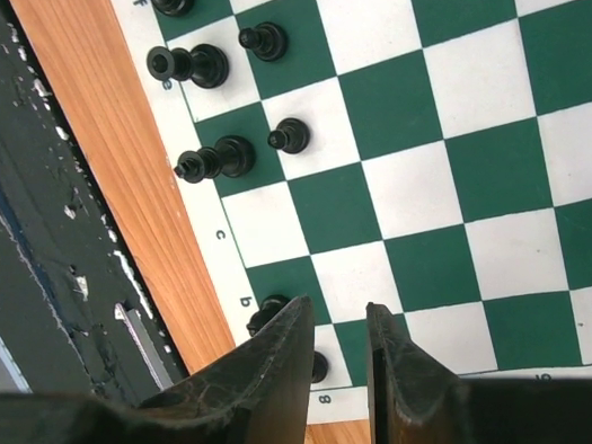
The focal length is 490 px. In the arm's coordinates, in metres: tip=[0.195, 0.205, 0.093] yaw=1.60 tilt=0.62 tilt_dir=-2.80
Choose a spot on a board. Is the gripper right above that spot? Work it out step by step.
Board: pixel (559, 187)
Spot straight below the gripper: (382, 243)
Offset right in the picture ≈ 0.073 m
Offset up in the picture ≈ 0.028 m
Picture right, in the arm's axes = (cos(yaw), sin(yaw)) = (cos(1.60), sin(1.60)) = (-0.029, 1.000)
Picture up, in the arm's axes = (-sin(yaw), cos(yaw)) = (-1.000, -0.029)
Move = offset right × picture right + offset up × picture up = 0.073 × (-0.029, 1.000) + 0.028 × (-1.000, -0.029) = (-0.030, 0.072) m
Goal = tip + move = (0.195, 0.205) + (-0.030, 0.072) = (0.165, 0.277) m
Length of the move = √((-0.030)² + 0.072²) = 0.078 m
Lined up (within 0.02 m)? 0.078 ≥ 0.02, so no
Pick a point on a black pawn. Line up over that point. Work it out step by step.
Black pawn: pixel (264, 38)
Spot straight below the gripper: (382, 243)
Offset right in the picture ≈ -0.046 m
Offset up in the picture ≈ 0.086 m
Picture right, in the arm's axes = (cos(yaw), sin(yaw)) = (cos(1.60), sin(1.60)) = (-0.029, 1.000)
Picture up, in the arm's axes = (-sin(yaw), cos(yaw)) = (-1.000, -0.029)
Move = offset right × picture right + offset up × picture up = -0.046 × (-0.029, 1.000) + 0.086 × (-1.000, -0.029) = (-0.085, -0.048) m
Goal = tip + move = (0.195, 0.205) + (-0.085, -0.048) = (0.110, 0.157) m
Length of the move = √((-0.085)² + (-0.048)²) = 0.098 m
Lined up before the move (within 0.02 m)? 0.098 ≥ 0.02, so no
